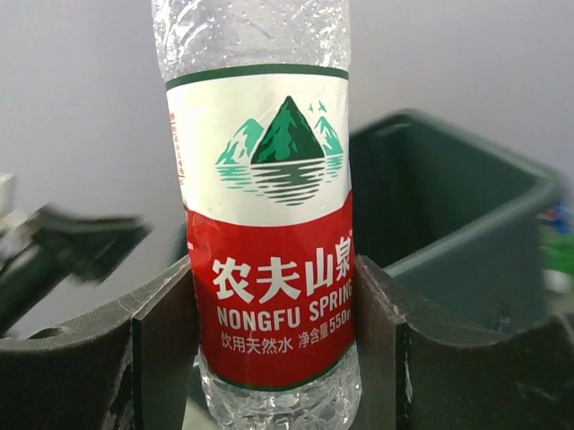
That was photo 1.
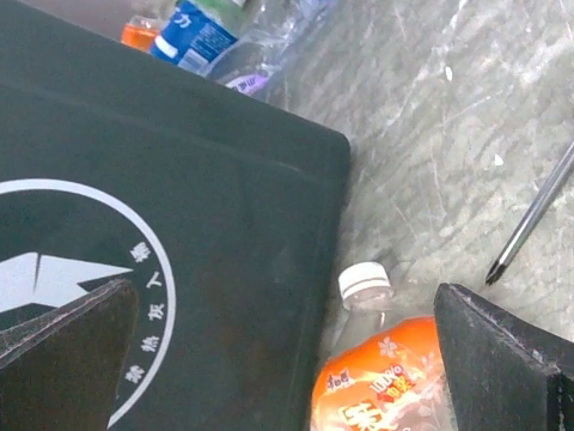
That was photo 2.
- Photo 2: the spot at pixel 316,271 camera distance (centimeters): 34.2
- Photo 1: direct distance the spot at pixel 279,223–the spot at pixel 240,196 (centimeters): 1.3
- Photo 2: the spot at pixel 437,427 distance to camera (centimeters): 23.4
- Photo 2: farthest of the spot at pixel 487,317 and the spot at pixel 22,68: spot at pixel 22,68
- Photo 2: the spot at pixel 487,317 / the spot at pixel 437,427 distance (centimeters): 15.0
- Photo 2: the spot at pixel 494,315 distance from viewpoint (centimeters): 10.9
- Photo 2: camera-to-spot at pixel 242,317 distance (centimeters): 30.3
